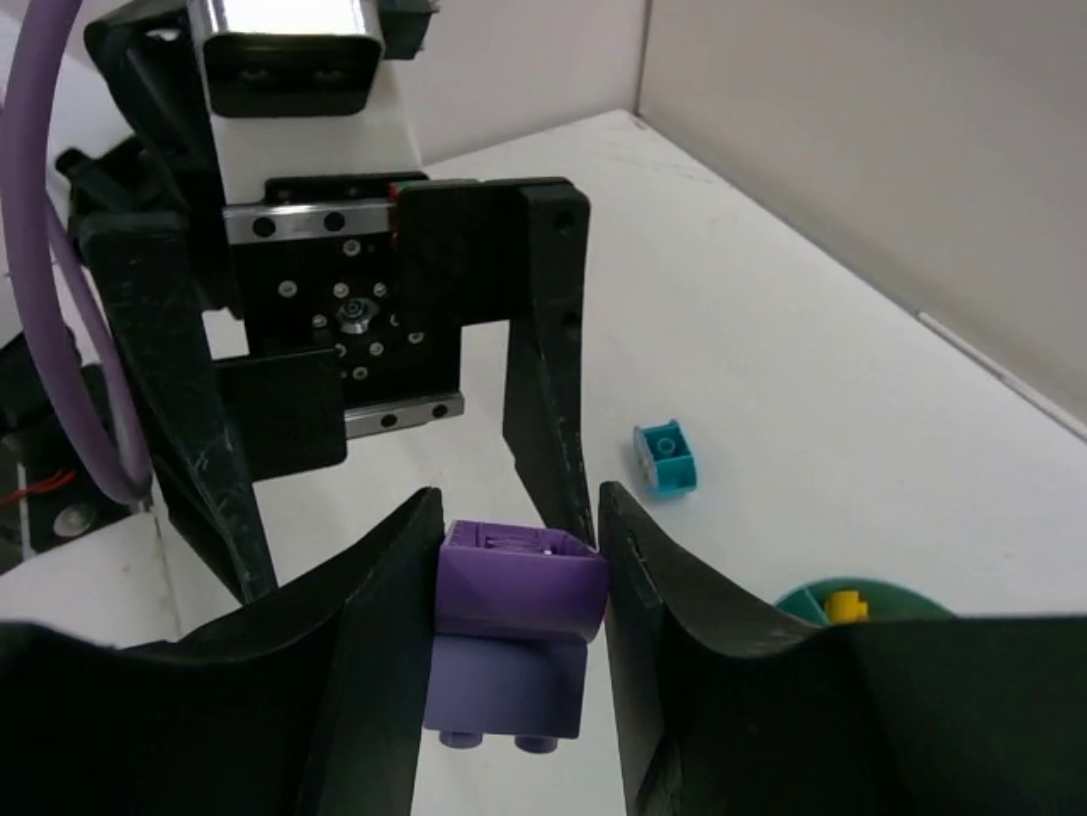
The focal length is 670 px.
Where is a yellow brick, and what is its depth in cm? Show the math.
Location: (844, 600)
Edges: (824, 609), (866, 604)
Size in the image = sqrt((866 - 824)**2 + (609 - 604)**2) = 42 px
Real size ~ 2.4 cm
Distance from the camera = focal length * real size / size in the image = 670 * 2.4 / 42 = 38.3 cm
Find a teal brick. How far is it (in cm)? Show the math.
Location: (666, 459)
Edges: (655, 426), (678, 494)
Size in the image = sqrt((678 - 655)**2 + (494 - 426)**2) = 72 px
Real size ~ 5.5 cm
Distance from the camera = focal length * real size / size in the image = 670 * 5.5 / 72 = 51.2 cm
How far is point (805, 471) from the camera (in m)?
0.545
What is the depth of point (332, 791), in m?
0.070
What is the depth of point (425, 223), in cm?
20.5
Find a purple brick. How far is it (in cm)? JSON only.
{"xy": [515, 590], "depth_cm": 12.3}
